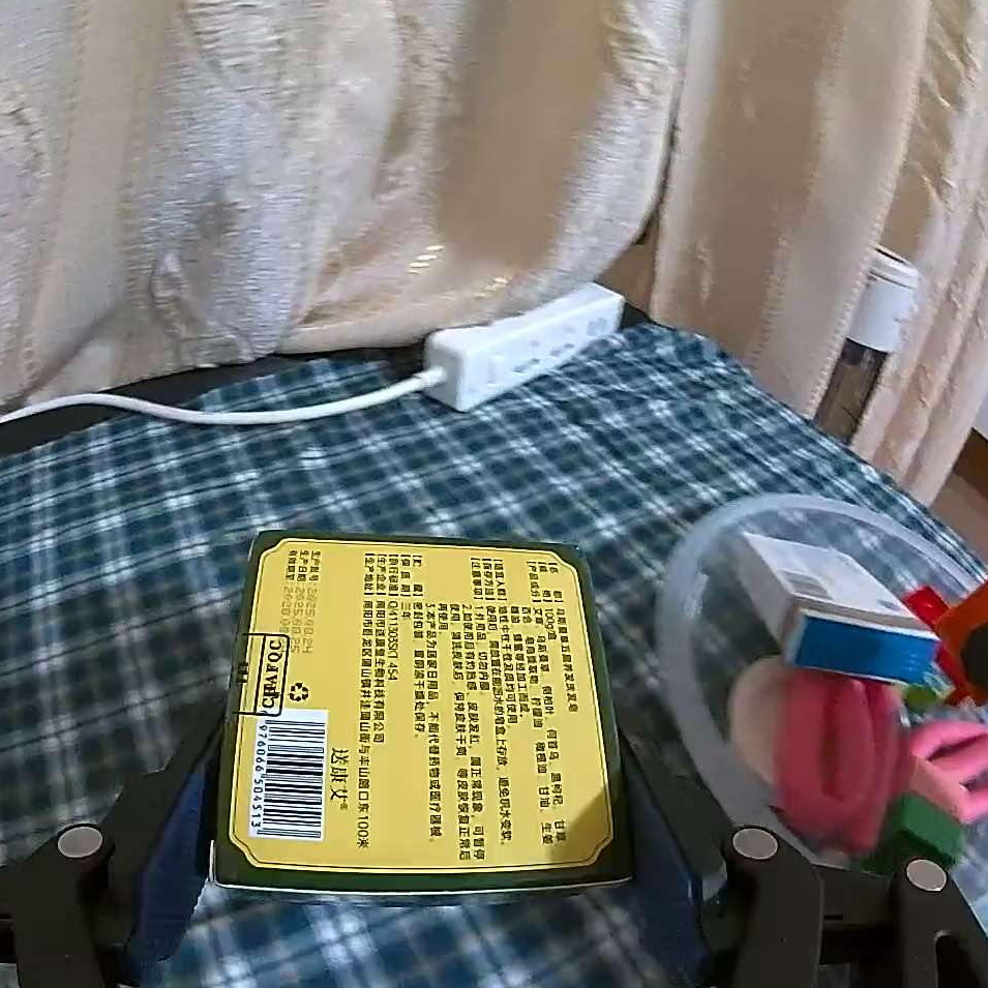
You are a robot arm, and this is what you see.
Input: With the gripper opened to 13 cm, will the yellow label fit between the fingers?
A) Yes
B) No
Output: A
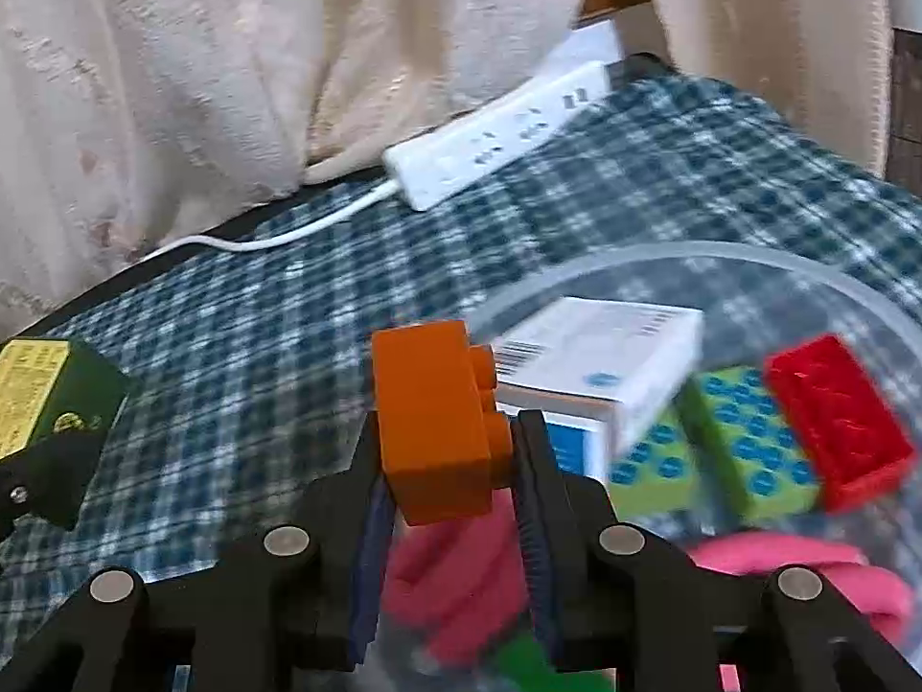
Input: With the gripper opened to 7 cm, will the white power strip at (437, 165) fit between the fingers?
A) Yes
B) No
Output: A
